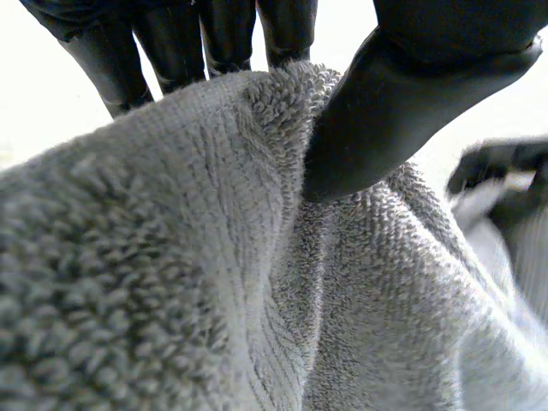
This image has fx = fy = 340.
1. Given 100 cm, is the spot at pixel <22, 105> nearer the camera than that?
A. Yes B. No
A
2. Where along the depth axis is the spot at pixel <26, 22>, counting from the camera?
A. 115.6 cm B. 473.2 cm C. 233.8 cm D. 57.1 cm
D
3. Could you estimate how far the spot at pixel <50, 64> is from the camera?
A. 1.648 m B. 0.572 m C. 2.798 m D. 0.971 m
B
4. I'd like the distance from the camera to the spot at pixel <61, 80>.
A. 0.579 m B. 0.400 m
A
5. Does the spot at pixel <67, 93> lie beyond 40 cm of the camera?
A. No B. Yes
B
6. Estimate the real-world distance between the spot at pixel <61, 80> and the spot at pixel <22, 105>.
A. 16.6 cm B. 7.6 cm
B
